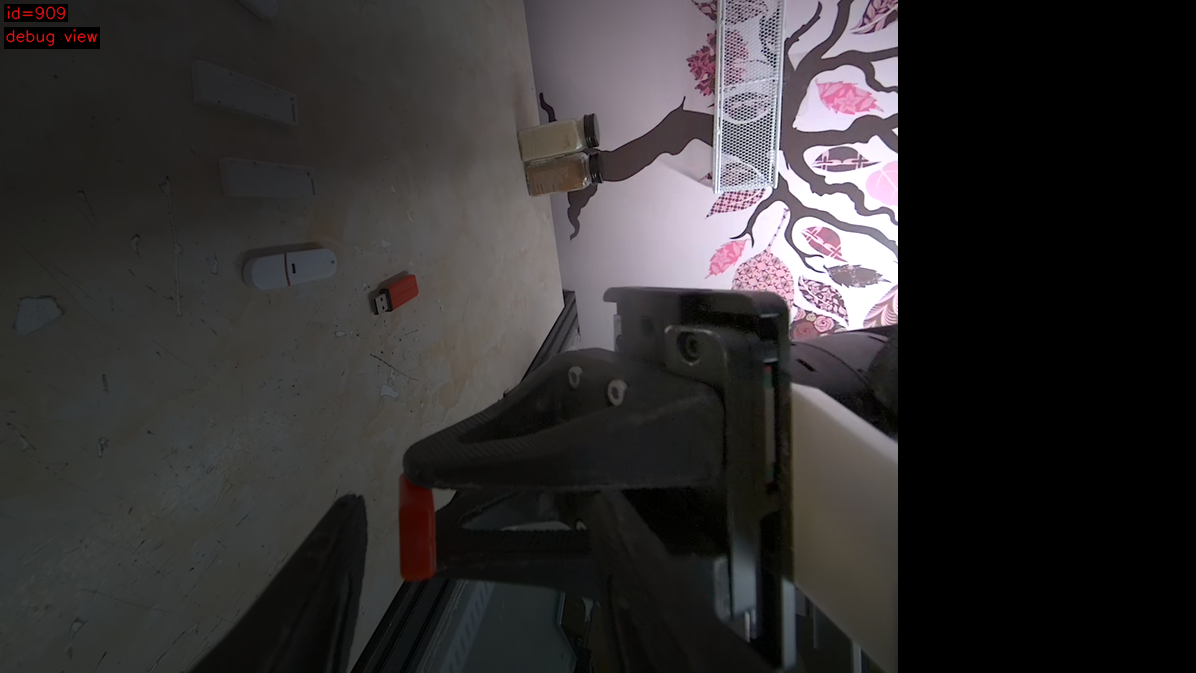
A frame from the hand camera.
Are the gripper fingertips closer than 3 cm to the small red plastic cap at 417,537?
yep
